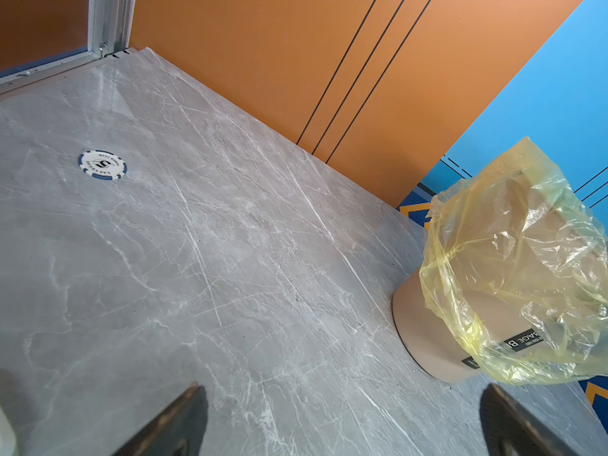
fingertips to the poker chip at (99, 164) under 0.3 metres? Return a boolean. false
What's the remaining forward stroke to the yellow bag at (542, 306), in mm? 134 millimetres
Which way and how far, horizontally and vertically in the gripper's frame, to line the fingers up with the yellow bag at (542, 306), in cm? right: 17.5 centimetres, down: 7.3 centimetres
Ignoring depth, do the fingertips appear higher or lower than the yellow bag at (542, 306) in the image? lower
